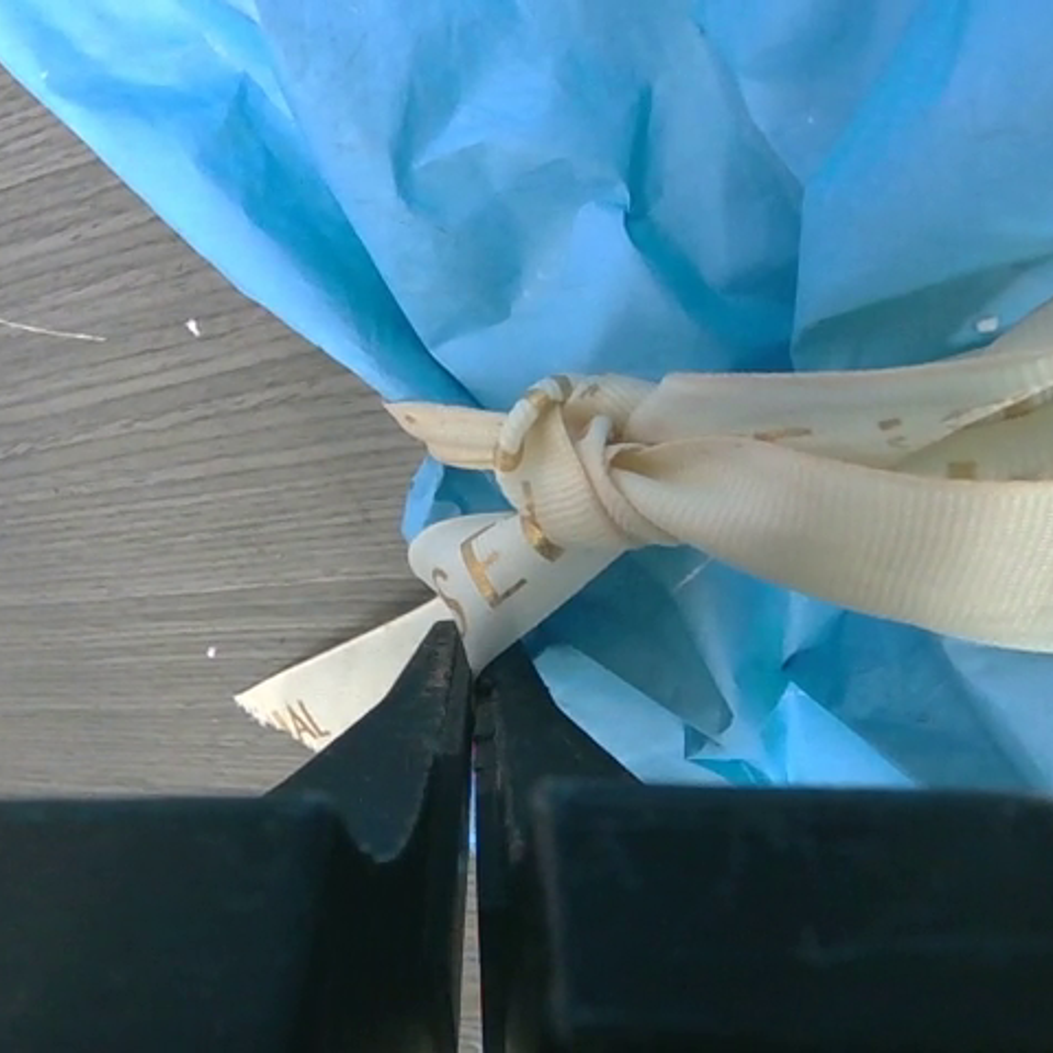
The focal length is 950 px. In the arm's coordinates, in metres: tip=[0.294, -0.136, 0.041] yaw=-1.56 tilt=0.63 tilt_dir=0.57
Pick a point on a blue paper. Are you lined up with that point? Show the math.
Blue paper: at (521, 187)
Spot straight below the gripper: (524, 583)
Gap right in the picture ~ 0.012 m
Gap up in the picture ~ 0.068 m
Picture right, in the arm's axes = (cos(yaw), sin(yaw)) = (cos(-1.56), sin(-1.56)) = (0.011, -1.000)
Picture up, in the arm's axes = (-sin(yaw), cos(yaw)) = (1.000, 0.011)
Move = gap right * picture right + gap up * picture up = 0.012 * (0.011, -1.000) + 0.068 * (1.000, 0.011) = (0.068, -0.011) m
Target = tip + move = (0.294, -0.136) + (0.068, -0.011) = (0.362, -0.147) m
Length of the move = sqrt(0.068**2 + (-0.011)**2) = 0.069 m
Lined up (within 0.02 m)? 0.069 >= 0.02, so no
